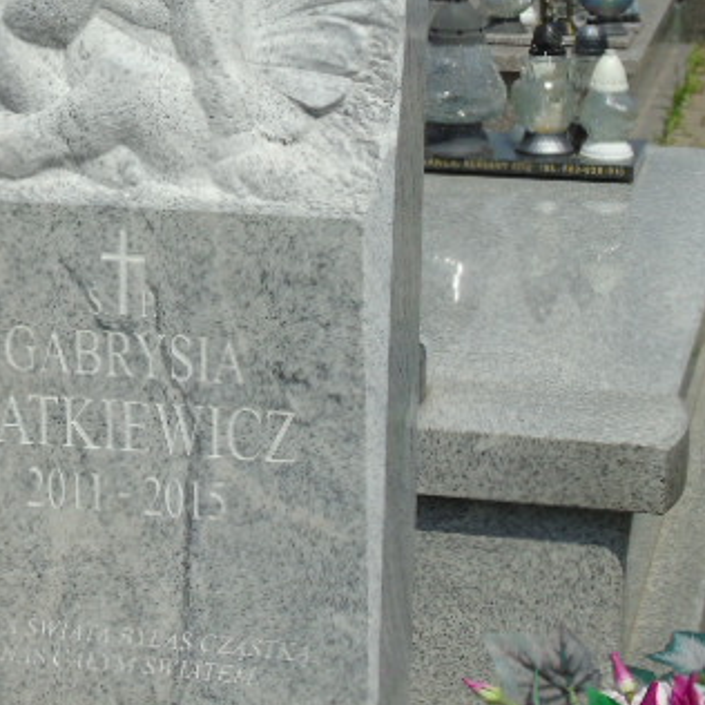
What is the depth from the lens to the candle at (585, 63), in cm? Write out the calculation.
Edge pixels: (588, 19), (577, 114)
True span across the view ~ 19.8 cm
Apparent span = sqrt((588 - 577)**2 + (114 - 19)**2) = 96 px
Focal length ~ 2560 px
Depth = focal length * true span / apparent span = 2560 * 19.8 / 96 = 528.0 cm
